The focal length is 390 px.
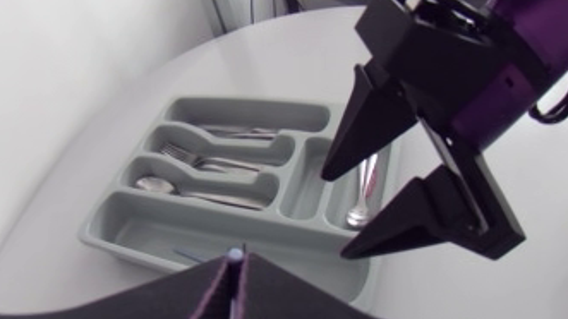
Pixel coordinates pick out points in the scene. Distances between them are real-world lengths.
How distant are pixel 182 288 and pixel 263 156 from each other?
458 mm

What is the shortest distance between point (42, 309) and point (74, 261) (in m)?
0.087

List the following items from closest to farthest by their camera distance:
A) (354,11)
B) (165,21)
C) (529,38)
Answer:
1. (529,38)
2. (354,11)
3. (165,21)

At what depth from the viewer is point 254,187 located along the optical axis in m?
0.482

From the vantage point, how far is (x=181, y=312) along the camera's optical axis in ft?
0.196

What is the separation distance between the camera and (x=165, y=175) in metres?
0.528

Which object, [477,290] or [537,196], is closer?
[477,290]

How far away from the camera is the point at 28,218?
569 millimetres

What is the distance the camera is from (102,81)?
31.40 inches

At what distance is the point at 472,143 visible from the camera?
180 mm

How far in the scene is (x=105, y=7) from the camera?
0.787 m

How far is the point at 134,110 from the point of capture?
71.8 centimetres

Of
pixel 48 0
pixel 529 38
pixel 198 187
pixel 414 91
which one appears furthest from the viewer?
pixel 48 0

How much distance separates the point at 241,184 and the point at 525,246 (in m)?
0.351

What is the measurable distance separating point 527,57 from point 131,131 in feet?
2.134

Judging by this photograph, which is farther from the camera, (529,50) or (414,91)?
(414,91)

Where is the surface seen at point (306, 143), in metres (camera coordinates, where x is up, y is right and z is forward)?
(0.020, 0.028, 0.485)

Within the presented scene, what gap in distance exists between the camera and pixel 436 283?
0.364 metres

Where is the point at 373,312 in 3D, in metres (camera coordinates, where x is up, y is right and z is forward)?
(-0.151, 0.091, 0.358)

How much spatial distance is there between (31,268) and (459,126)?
1.944 ft

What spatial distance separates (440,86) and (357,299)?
239 millimetres

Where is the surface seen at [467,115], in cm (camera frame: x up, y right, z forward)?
(2.1, 8.9, 17.3)

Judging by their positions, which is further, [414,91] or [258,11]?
[258,11]
